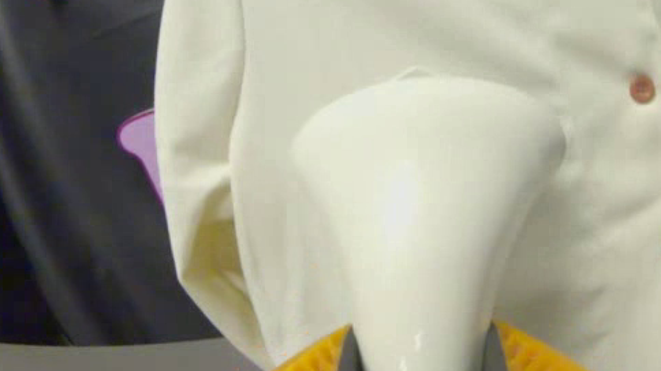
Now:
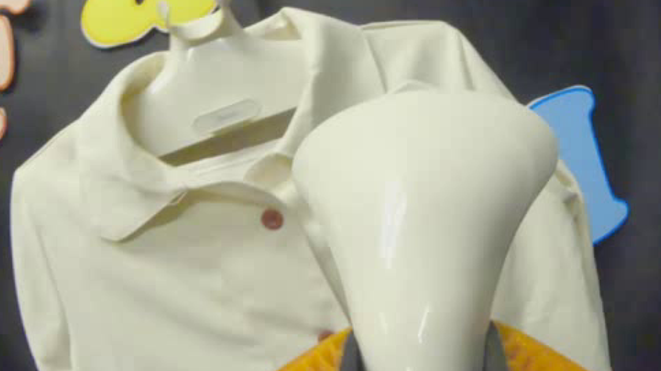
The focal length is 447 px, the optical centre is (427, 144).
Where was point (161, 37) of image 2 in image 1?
out of view
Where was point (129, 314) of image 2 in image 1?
[366, 32]
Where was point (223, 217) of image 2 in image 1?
out of view
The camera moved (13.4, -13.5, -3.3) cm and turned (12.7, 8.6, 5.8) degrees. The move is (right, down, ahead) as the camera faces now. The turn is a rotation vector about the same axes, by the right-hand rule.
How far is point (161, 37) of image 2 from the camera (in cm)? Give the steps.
Same point in image 1: out of view, so can't triangulate
Estimated depth ≈ 54.6 cm
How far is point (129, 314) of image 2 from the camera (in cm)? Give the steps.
Same point in image 1: (366, 32)
Lens distortion: too large to triangulate
Estimated depth ≈ 22.1 cm
